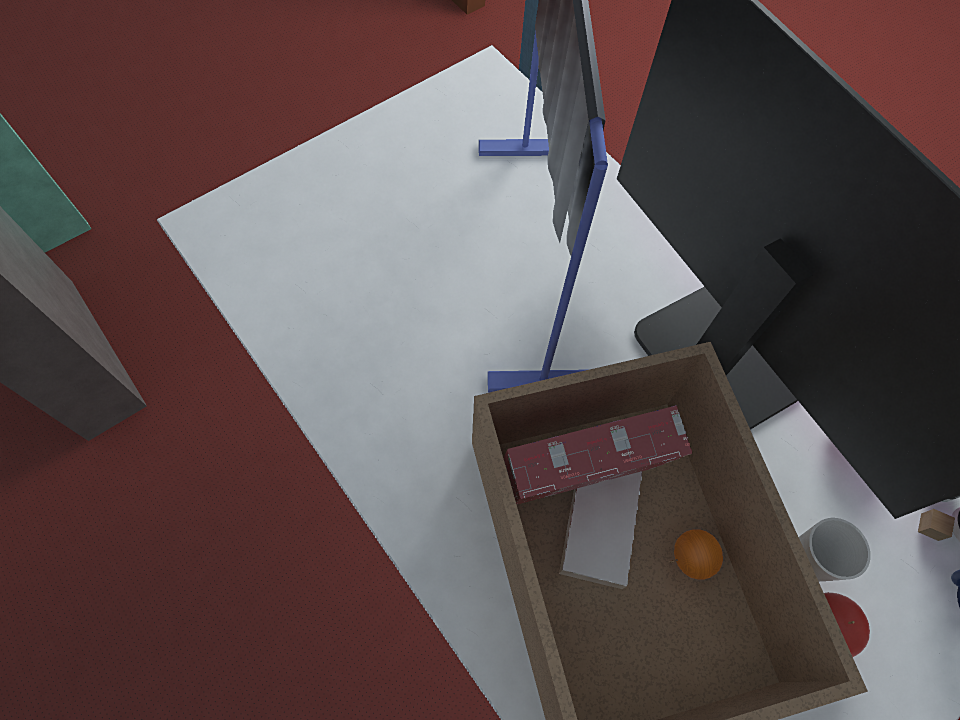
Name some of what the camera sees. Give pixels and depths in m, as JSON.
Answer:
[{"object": "cup", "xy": [836, 550], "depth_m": 0.853}, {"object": "box", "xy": [602, 531], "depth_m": 0.874}]

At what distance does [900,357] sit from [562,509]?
43.5 centimetres

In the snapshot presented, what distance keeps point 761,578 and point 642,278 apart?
18.75 inches

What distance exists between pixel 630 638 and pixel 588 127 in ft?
1.985

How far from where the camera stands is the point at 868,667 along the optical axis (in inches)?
33.25

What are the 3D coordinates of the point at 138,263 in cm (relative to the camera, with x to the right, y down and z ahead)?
(-97.6, -27.6, 195.9)

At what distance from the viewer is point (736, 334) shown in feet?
2.927

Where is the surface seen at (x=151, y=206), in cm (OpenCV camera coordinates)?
(-98.1, -45.8, 204.6)

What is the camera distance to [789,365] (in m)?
0.867

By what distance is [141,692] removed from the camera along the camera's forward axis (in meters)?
1.489

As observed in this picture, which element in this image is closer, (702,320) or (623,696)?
(623,696)

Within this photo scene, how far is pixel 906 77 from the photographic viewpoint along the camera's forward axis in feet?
7.765

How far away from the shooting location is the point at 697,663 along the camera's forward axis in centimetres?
83.9

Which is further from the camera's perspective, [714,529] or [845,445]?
[714,529]

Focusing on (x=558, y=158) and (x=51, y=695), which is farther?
(x=51, y=695)

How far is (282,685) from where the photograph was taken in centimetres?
150.2

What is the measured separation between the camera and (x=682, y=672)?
834 mm

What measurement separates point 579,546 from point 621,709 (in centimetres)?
19.2
